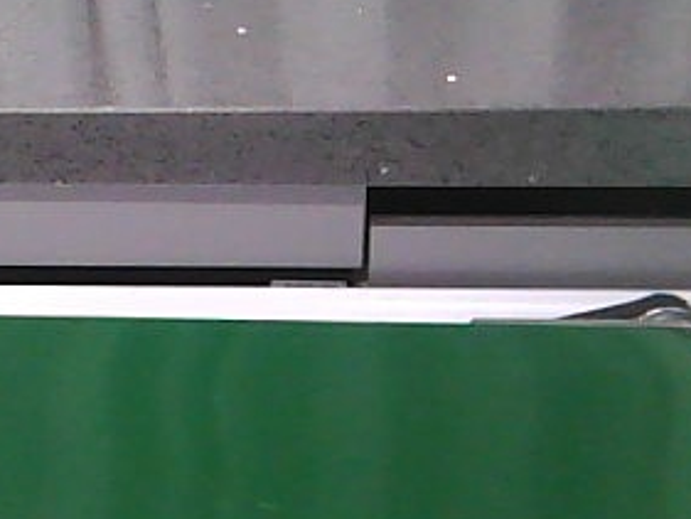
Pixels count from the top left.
- Tell me the distance between the camera and the surface at column 143, row 161.
a: 58.9 centimeters
b: 85.0 centimeters
- a
- I want to know how far the surface at column 426, row 185 is from the surface at column 131, row 225.
a: 9.4 centimeters
b: 15.0 centimeters
c: 23.9 centimeters
- b
- How much more distant than the surface at column 630, row 515 is the surface at column 242, row 355?
a: 1.9 centimeters
b: 3.8 centimeters
c: 1.0 centimeters
d: 7.5 centimeters
- d
- Give an estimate of the distance between the surface at column 242, row 355 and the surface at column 335, row 166.
a: 41.1 centimeters
b: 10.2 centimeters
c: 20.4 centimeters
d: 82.7 centimeters
- c
